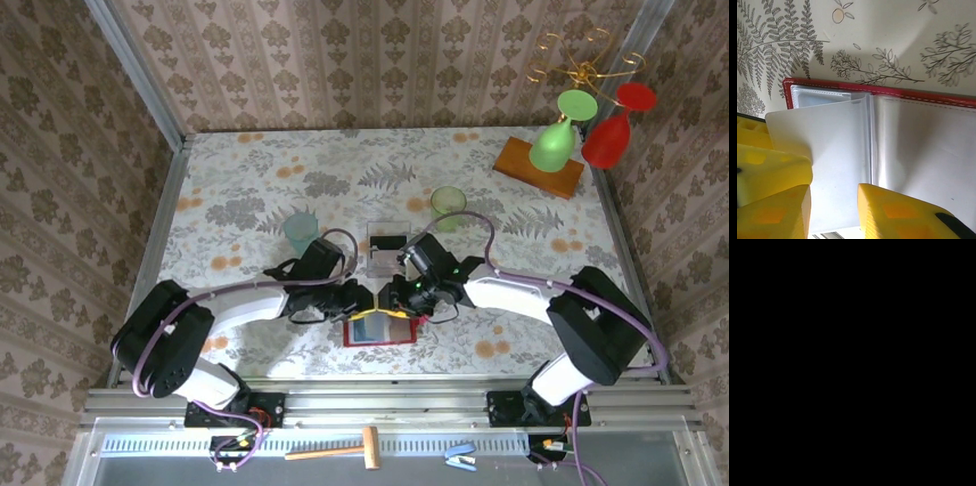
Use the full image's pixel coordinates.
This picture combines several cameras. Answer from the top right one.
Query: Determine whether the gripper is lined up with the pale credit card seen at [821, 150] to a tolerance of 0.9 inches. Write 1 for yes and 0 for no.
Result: 1
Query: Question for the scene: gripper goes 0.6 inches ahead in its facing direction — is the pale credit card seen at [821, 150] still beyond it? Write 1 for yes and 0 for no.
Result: 1
